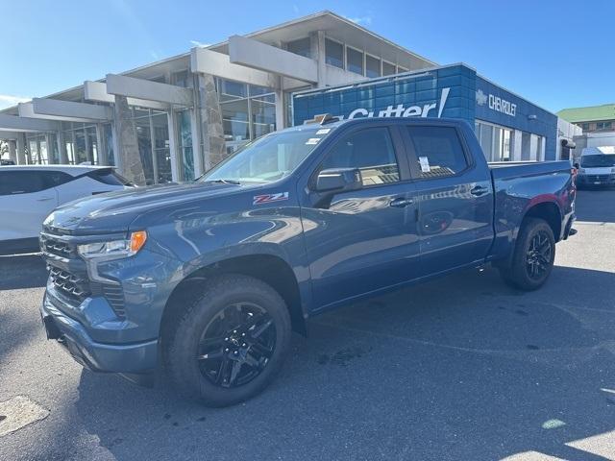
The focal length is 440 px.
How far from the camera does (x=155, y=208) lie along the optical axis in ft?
8.74

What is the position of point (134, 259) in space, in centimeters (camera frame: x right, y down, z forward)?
(-101, 17, 254)

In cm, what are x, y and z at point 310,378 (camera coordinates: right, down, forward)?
(3, 113, 334)

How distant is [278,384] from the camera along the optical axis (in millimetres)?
3268

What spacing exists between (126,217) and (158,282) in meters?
0.43

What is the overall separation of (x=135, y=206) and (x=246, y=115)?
16697 mm

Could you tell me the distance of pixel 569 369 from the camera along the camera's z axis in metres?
3.35

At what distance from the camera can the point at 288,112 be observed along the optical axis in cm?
1725

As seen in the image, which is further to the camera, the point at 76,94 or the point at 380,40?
the point at 76,94

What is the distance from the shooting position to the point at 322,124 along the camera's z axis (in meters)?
4.00

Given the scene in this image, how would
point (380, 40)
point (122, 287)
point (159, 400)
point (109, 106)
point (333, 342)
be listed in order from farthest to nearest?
1. point (109, 106)
2. point (380, 40)
3. point (333, 342)
4. point (159, 400)
5. point (122, 287)

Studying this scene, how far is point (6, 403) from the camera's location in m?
3.12

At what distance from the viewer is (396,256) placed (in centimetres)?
376

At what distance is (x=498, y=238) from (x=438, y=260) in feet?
3.30

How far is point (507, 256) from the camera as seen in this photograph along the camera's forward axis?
4.93 m

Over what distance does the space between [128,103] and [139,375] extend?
18.8 meters

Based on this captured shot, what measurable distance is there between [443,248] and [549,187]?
6.76 ft

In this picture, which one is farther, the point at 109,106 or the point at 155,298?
the point at 109,106

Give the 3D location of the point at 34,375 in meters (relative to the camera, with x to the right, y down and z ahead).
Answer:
(-2.22, 1.17, 3.56)

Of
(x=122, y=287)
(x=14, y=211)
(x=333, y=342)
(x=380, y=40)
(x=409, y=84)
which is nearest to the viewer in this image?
(x=122, y=287)

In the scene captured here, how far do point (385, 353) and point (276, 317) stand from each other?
117 centimetres

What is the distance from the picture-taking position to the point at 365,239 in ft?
11.5

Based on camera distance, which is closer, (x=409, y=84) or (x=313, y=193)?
(x=313, y=193)
